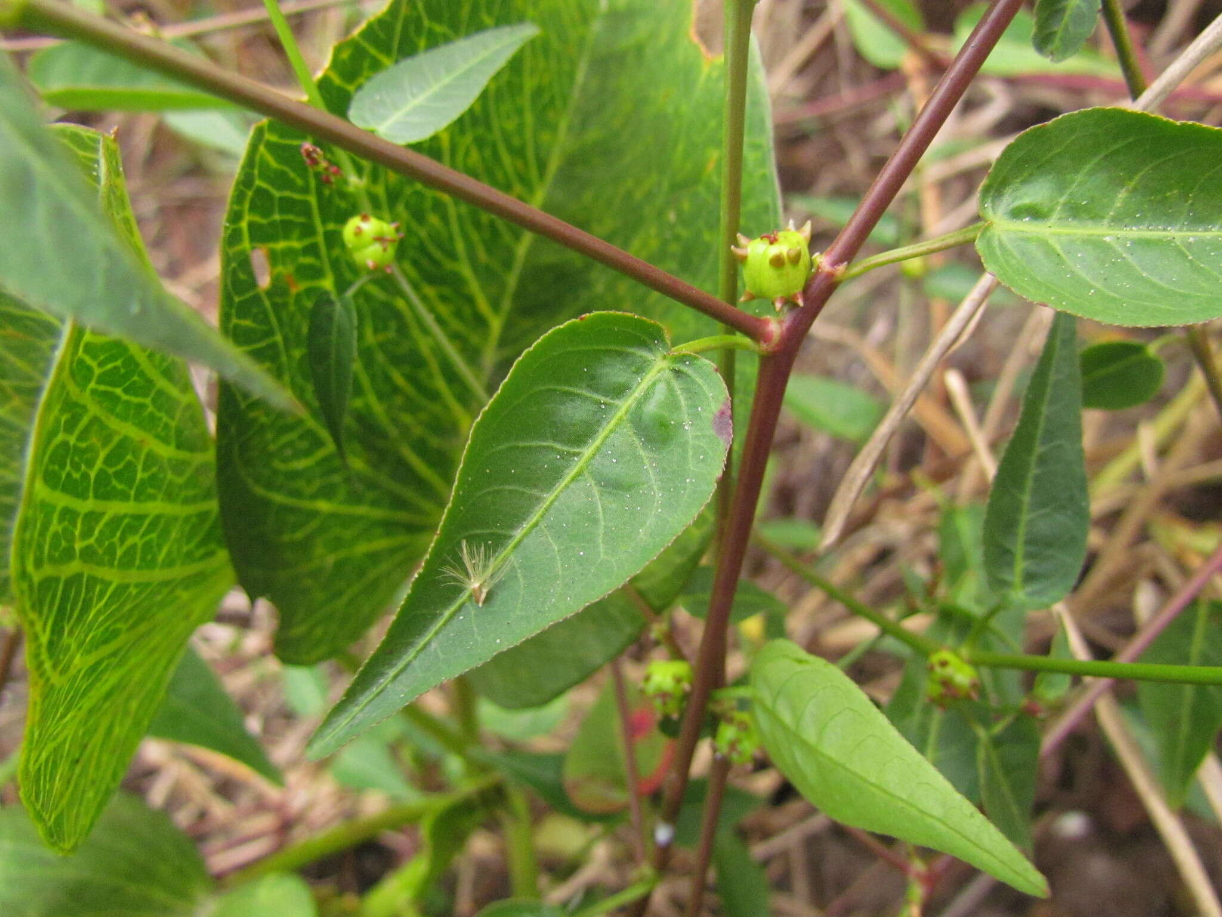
**Question:** Please tell me how long the leaf midrib at (515,543) is. (in cm) Roughly is fine.
**Answer:** 4

**Question:** Looking at this photo, what's the depth of the green horned fruit capsule at (776,264) in cm? Roughly is fine.
**Answer:** 9

**Question:** farther from camera: the leaf midrib at (515,543) or the green leaf at (108,549)?
**Answer:** green leaf

